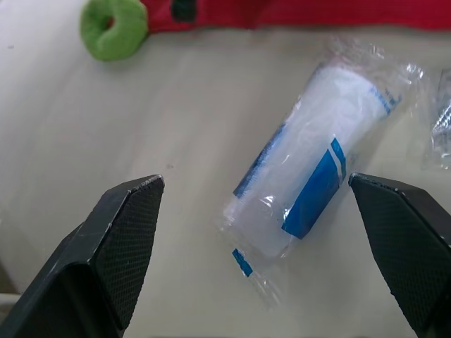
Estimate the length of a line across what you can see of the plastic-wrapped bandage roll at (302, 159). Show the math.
Actual size ≈ 3.8 cm
Edges: (270, 139), (341, 183)
Apparent size = √((341 - 270)² + (183 - 139)²) = 84 px
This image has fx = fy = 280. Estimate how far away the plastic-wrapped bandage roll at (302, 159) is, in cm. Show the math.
Distance = focal length · actual size / apparent size = 280 · 3.8 / 84 = 12.7 cm
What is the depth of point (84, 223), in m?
0.065
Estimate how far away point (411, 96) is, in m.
0.131
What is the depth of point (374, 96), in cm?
12.4
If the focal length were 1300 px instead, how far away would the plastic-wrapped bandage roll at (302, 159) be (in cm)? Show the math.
Distance = focal length · actual size / apparent size = 1300 · 3.8 / 84 = 58.8 cm
